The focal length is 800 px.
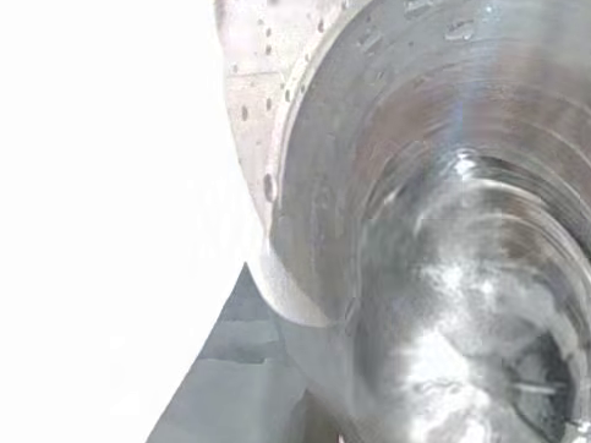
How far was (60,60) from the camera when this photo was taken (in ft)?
5.828

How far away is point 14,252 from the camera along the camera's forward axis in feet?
5.011

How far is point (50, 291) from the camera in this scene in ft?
4.827

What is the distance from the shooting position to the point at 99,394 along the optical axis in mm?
1350

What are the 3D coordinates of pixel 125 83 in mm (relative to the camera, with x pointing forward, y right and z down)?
(1713, -337, -281)

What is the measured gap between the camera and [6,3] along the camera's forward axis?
1.893 m

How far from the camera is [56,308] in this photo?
4.760 feet

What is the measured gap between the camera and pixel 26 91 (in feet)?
5.711

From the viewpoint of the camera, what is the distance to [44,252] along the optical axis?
1518mm

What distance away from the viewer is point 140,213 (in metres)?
1.533

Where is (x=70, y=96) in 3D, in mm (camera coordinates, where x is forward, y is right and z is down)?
(1717, -445, -254)

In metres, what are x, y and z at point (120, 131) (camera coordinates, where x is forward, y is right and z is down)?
(1.646, -0.334, -0.176)
